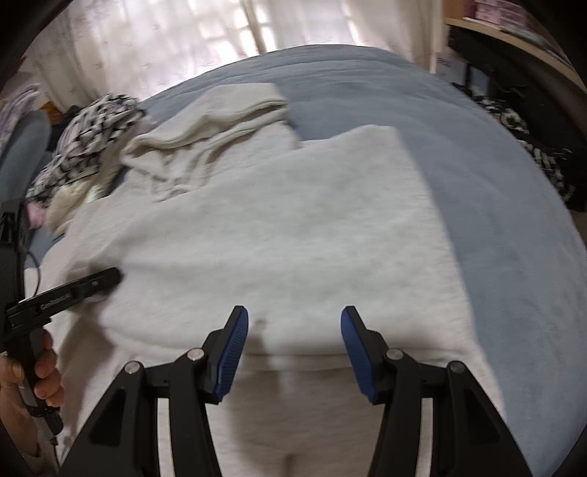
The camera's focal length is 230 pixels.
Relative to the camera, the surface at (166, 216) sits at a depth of 0.199 m.
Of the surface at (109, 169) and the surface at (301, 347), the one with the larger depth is the surface at (109, 169).
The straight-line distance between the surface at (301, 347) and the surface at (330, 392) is 0.035 m.
